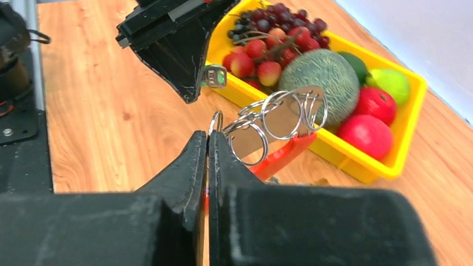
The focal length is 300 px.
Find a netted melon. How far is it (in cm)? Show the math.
Pixel: (321, 68)
Edges: (294, 59), (354, 108)
Apparent span = √((354 − 294)² + (108 − 59)²) = 77 px
Actual span ≈ 11.1 cm
Distance = focal length × actual span ÷ apparent span = 300 × 11.1 ÷ 77 = 43.2 cm
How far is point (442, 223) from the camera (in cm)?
42.8
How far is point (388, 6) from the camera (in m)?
0.683
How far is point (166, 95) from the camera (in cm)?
51.7
